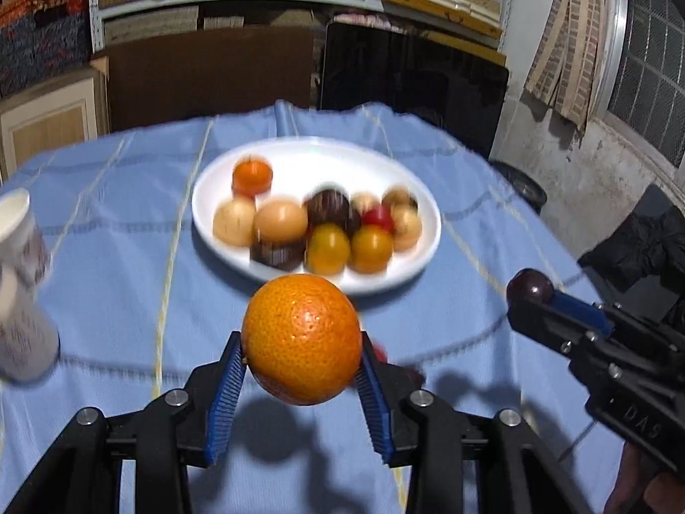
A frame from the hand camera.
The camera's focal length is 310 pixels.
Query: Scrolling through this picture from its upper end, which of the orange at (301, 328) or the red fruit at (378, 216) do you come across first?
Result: The red fruit
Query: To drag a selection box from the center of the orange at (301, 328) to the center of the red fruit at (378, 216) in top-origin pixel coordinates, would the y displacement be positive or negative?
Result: Negative
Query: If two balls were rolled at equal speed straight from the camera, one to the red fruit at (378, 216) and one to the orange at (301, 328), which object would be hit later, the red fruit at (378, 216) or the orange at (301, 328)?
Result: The red fruit
